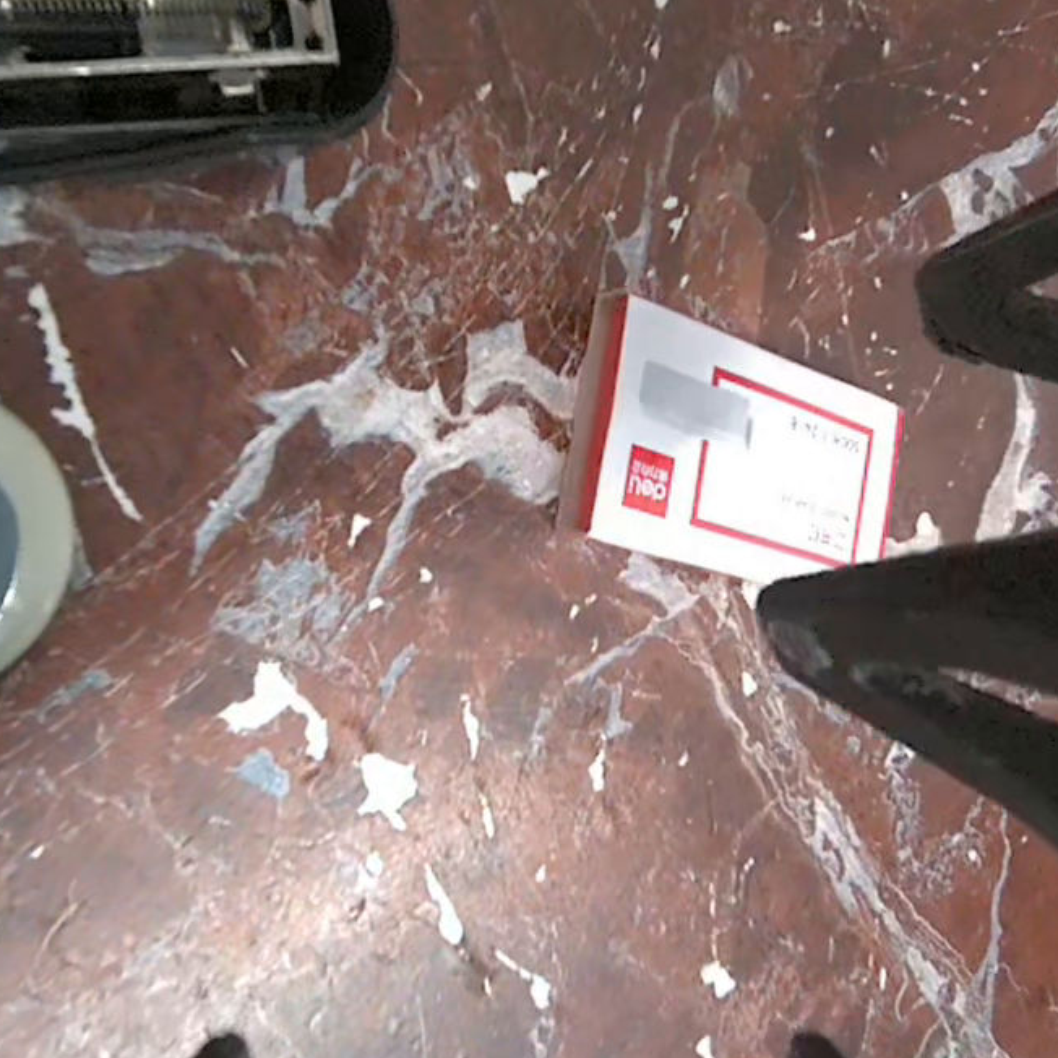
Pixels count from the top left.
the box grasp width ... 38 mm.
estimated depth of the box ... 196 mm.
